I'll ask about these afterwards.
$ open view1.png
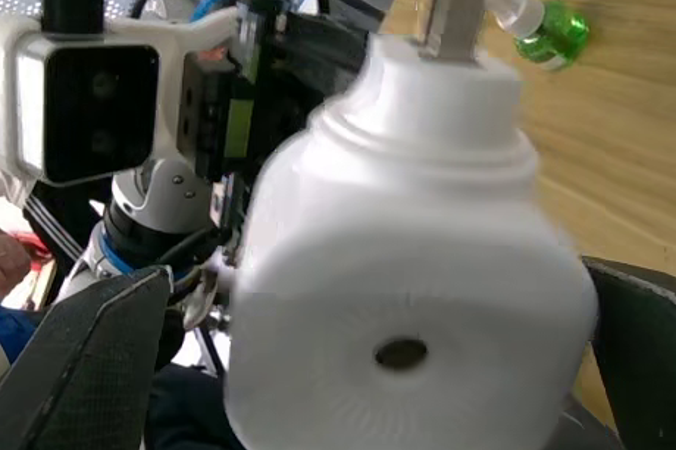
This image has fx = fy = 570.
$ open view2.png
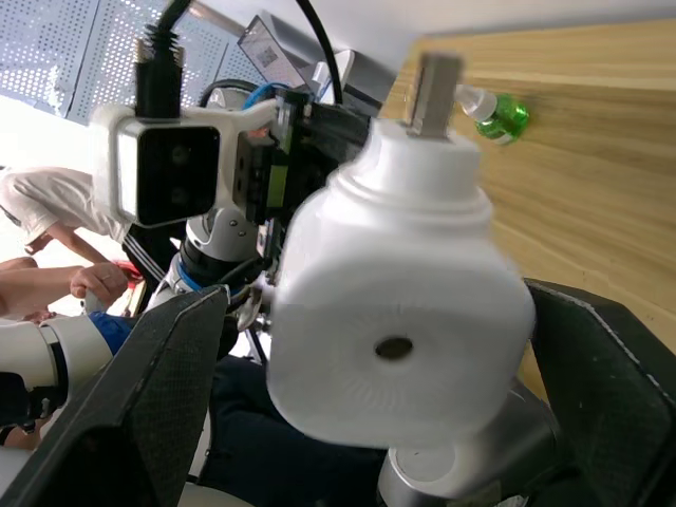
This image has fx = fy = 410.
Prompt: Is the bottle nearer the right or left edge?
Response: Right

